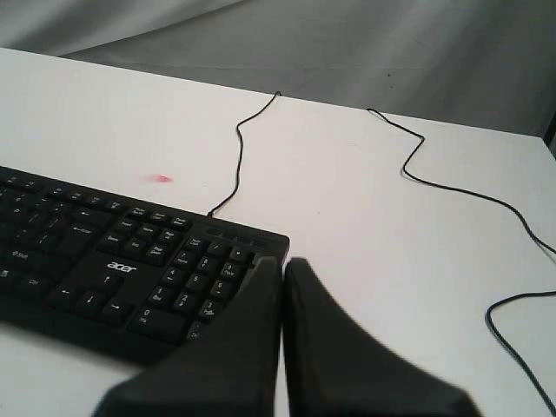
> Calculate the distance from the spot at (365, 86) to the spot at (56, 148). Report lengths in mm. Reply in plain English.
The distance from the spot at (365, 86) to the spot at (56, 148) is 943 millimeters.
> What's the depth of the spot at (521, 37) in this frame? Report lengths in mm. Reply in plain English.
The spot at (521, 37) is at a depth of 1095 millimeters.
> I want to know how far the spot at (294, 300) is from the camera. Report lengths in mm. Reply in plain English.
Relative to the camera, the spot at (294, 300) sits at a depth of 92 millimeters.
> What depth does the camera see the spot at (251, 157) at? Report lengths in mm. Reply in plain English.
Along the camera's viewing axis, the spot at (251, 157) is 529 millimeters out.
> Depth to the spot at (56, 148), please. Report lengths in mm. Reply in plain English.
The camera sees the spot at (56, 148) at a depth of 499 millimeters.
> Depth to the spot at (104, 213), please. Report lengths in mm. Reply in plain English.
The spot at (104, 213) is at a depth of 371 millimeters.
> Estimate how far the spot at (294, 300) lies from the spot at (521, 37) in the physical scene. Report lengths in mm. Reply in plain English.
The segment joining the spot at (521, 37) and the spot at (294, 300) has a length of 1246 millimeters.
